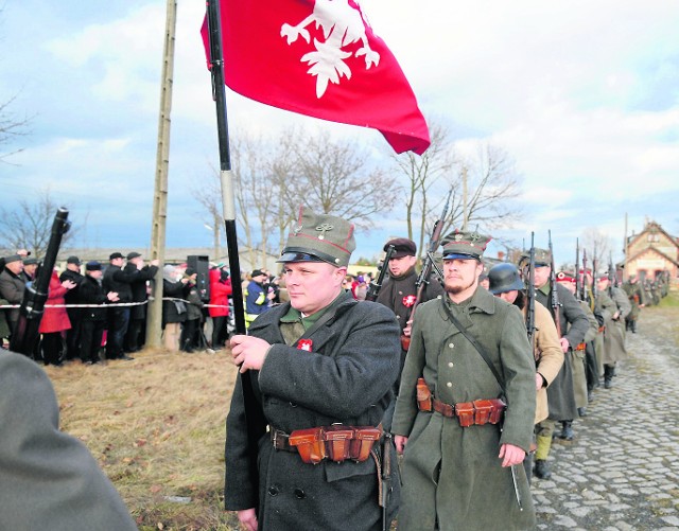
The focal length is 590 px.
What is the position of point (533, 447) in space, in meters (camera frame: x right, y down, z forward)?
(1.38, 1.30, 4.23)

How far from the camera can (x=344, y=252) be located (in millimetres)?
2678

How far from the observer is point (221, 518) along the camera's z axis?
433 cm

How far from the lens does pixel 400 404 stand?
3.99m

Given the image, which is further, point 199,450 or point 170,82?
point 170,82

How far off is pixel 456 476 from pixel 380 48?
111 inches

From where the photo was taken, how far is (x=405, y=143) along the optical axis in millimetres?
4070

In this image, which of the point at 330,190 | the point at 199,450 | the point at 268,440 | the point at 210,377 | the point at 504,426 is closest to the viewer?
the point at 268,440

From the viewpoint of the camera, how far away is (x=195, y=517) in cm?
425

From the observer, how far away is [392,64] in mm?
4055

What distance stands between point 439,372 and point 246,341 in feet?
5.95

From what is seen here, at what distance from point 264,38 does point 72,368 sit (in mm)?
7575

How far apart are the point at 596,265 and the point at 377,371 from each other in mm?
10992

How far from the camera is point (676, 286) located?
5734 cm

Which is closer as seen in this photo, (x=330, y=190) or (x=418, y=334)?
(x=418, y=334)

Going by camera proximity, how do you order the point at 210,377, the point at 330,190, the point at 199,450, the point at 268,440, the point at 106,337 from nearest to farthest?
the point at 268,440
the point at 199,450
the point at 210,377
the point at 106,337
the point at 330,190

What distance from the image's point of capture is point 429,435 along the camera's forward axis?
371 cm

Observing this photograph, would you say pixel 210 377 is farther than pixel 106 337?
No

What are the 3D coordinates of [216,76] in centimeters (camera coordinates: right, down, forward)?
(-47, -72, 225)

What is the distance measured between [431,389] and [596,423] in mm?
5359

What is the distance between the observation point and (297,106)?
361 cm

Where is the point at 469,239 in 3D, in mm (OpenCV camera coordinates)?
(912, -186, 4164)

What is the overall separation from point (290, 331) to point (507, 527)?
77.5 inches
